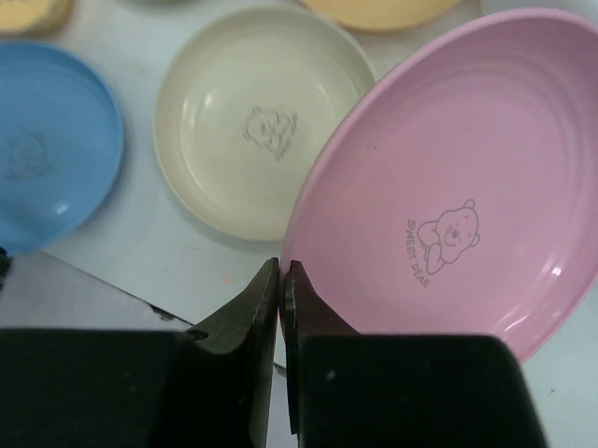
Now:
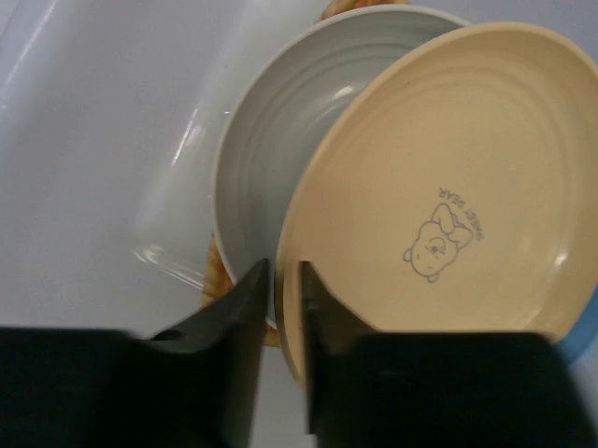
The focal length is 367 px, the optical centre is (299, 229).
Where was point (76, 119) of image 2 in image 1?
out of view
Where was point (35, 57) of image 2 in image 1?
out of view
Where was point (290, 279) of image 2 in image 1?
moved
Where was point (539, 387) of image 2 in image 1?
on the gripper
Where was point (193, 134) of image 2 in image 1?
out of view
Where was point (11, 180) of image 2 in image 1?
out of view
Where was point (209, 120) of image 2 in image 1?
out of view
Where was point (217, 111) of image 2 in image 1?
out of view
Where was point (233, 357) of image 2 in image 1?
on the gripper
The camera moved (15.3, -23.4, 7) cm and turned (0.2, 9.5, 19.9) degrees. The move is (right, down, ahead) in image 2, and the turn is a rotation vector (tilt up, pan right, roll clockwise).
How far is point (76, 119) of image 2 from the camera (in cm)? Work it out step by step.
Match in image 1: out of view, so can't triangulate
Estimated depth ≈ 24.5 cm
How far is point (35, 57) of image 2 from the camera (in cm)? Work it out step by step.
Match in image 1: out of view, so can't triangulate
Estimated depth ≈ 24.1 cm
